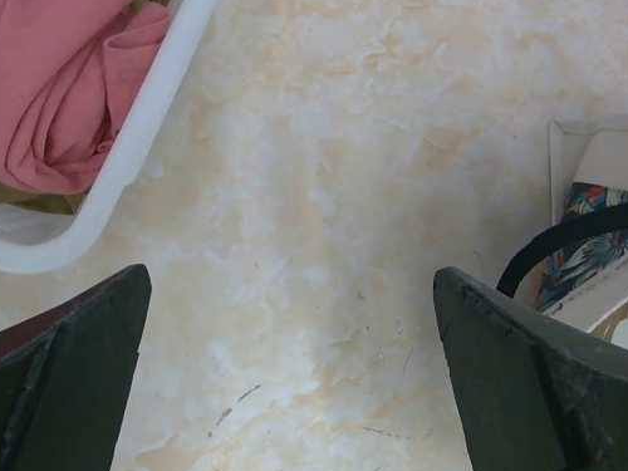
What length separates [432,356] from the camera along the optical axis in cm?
38.4

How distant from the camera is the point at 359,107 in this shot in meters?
0.396

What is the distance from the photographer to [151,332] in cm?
33.6

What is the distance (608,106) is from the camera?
456 millimetres

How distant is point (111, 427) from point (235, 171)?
262 mm

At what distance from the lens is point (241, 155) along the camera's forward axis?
1.203 ft

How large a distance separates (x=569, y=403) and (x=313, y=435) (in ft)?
0.987

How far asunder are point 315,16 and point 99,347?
0.355 m

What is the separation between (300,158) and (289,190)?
0.027 metres

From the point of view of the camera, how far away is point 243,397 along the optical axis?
13.62 inches

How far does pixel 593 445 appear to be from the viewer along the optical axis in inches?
2.94

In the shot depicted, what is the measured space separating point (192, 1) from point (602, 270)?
0.898 feet

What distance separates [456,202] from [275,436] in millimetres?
228

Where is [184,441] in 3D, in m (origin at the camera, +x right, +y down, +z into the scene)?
(-0.089, 0.140, 0.333)

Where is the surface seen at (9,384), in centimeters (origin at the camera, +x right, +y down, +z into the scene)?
(-4.9, 2.4, 7.6)

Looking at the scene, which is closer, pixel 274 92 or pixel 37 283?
pixel 37 283

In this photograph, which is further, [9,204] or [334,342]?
[334,342]

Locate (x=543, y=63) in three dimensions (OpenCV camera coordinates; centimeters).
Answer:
(20.6, -15.5, 44.5)

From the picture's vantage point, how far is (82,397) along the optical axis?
10.3 cm

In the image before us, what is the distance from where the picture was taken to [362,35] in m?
0.404

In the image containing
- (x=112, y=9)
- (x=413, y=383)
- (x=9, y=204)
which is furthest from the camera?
(x=413, y=383)

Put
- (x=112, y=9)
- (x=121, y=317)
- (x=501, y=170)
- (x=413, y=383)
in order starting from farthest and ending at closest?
(x=501, y=170) > (x=413, y=383) > (x=112, y=9) > (x=121, y=317)

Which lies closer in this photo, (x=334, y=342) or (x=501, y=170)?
(x=334, y=342)
